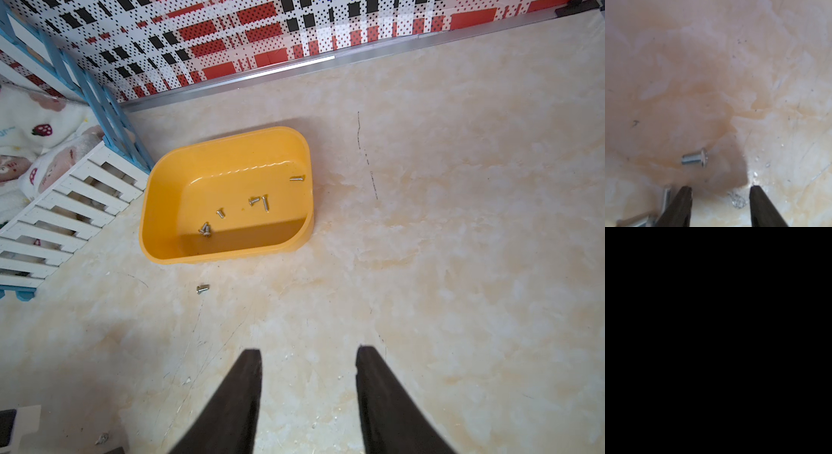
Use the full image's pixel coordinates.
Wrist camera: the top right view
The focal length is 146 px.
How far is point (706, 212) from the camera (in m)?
0.102
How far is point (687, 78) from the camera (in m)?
0.087
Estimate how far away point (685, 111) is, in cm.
9.0
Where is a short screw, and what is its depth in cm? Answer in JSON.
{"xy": [695, 160], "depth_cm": 9.5}
